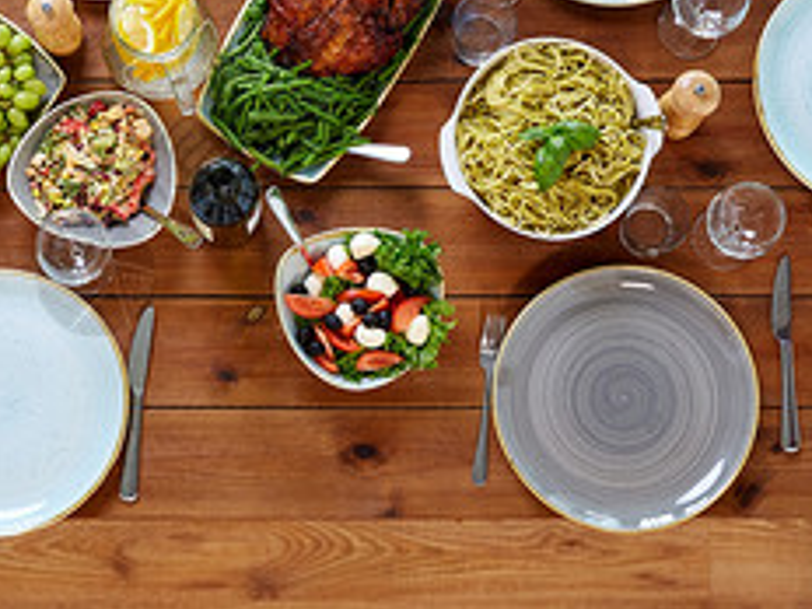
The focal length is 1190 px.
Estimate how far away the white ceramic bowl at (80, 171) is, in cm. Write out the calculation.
Edge pixels: (5, 170), (177, 170)
True size across the line of sight: about 32.3 cm
Size in the image = 177 - 5 = 172 px
Depth = focal length * true size / size in the image = 1190 * 32.3 / 172 = 223.5 cm
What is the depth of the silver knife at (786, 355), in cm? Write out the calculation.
Edge pixels: (778, 259), (790, 454)
True size across the line of sight: about 37.2 cm
Size in the image = sqrt((790 - 778)^2 + (454 - 259)^2) = 195 px
Depth = focal length * true size / size in the image = 1190 * 37.2 / 195 = 227.0 cm
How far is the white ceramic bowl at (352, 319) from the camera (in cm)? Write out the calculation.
Edge pixels: (276, 309), (451, 309)
True size across the line of sight: about 32.0 cm
Size in the image = 451 - 276 = 175 px
Depth = focal length * true size / size in the image = 1190 * 32.0 / 175 = 217.6 cm
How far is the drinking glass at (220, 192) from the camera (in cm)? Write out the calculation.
Edge pixels: (213, 157), (213, 238)
True size across the line of sight: about 14.9 cm
Size in the image = 238 - 157 = 81 px
Depth = focal length * true size / size in the image = 1190 * 14.9 / 81 = 218.9 cm
